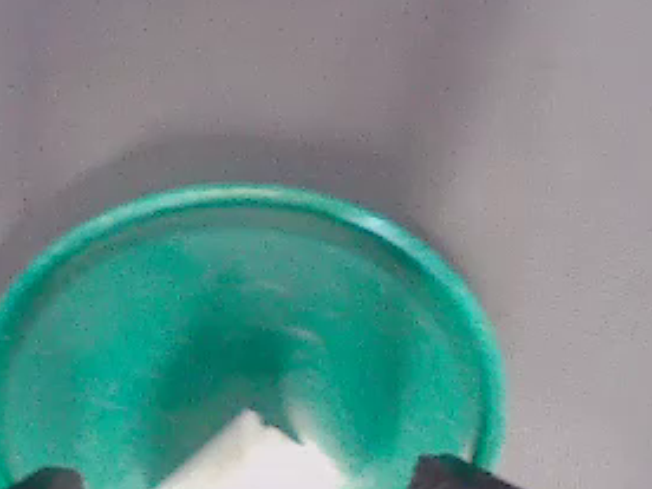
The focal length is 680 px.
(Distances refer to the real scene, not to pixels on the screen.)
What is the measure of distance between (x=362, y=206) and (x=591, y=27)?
0.172ft

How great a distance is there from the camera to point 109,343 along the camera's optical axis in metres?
0.094

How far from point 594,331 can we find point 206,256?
70mm

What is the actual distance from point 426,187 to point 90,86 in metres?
0.052

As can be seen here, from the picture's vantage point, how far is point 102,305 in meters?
0.093

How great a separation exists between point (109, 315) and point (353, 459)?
4.5cm

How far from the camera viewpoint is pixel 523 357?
0.108 m

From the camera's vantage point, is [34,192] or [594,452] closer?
[34,192]

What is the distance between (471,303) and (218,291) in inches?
1.48

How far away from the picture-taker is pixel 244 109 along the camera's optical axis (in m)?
0.096

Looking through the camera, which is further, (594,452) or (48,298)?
(594,452)

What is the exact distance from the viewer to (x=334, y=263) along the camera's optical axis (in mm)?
97

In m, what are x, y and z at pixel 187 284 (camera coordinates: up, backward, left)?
(-0.006, -0.094, 0.019)

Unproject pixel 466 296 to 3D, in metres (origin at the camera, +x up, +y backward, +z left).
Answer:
(-0.008, -0.099, -0.021)

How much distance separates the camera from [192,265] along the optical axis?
0.308ft

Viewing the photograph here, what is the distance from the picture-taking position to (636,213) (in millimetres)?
109

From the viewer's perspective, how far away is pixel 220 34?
0.094 metres

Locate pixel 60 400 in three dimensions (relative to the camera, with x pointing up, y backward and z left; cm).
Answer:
(-2.6, -9.4, 4.0)

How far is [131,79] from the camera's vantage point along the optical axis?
0.092 meters
